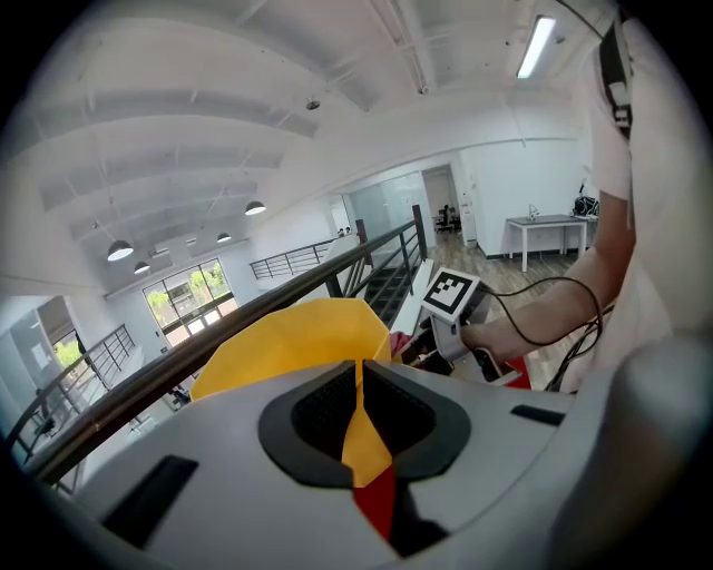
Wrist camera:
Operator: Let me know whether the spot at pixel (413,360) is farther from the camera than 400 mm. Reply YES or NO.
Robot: NO.
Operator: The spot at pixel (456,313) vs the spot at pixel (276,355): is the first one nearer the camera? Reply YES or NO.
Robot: YES.
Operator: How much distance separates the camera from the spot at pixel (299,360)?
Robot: Roughly 227 mm.
